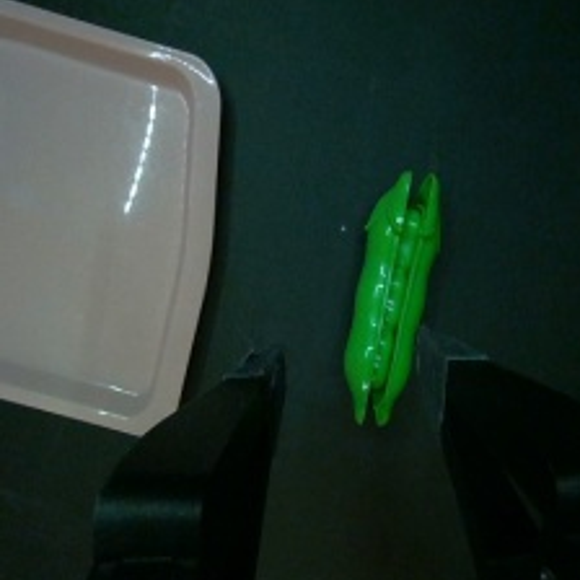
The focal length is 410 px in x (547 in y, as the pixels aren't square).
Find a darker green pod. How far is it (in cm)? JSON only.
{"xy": [389, 301], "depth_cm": 18.0}
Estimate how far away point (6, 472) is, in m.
0.218
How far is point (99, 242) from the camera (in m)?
0.209
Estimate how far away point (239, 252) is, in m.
0.205
